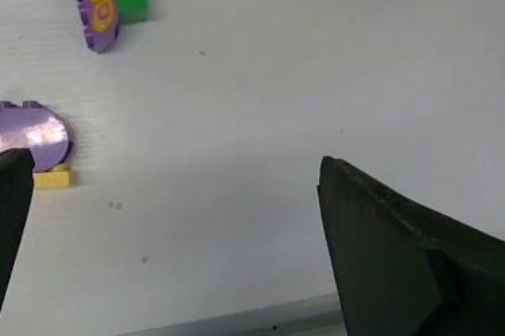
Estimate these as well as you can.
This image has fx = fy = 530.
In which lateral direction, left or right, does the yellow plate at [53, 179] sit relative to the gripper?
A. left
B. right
A. left
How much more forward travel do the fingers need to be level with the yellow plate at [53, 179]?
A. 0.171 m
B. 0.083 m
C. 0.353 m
B. 0.083 m
